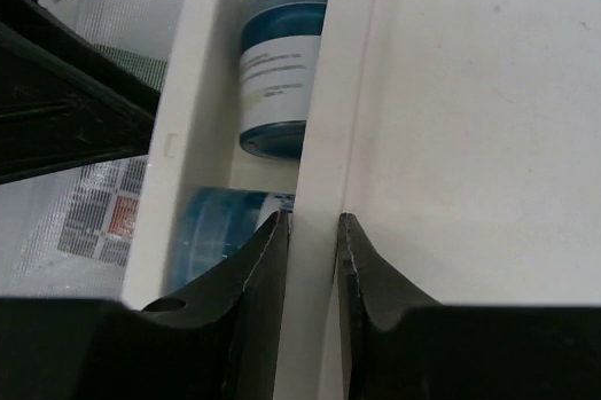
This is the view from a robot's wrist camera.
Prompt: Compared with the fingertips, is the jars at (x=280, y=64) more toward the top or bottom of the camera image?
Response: top

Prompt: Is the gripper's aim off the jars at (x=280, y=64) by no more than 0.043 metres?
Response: yes

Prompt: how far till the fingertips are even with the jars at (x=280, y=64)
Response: roughly 0.054 metres

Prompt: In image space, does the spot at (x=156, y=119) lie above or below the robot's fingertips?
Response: above

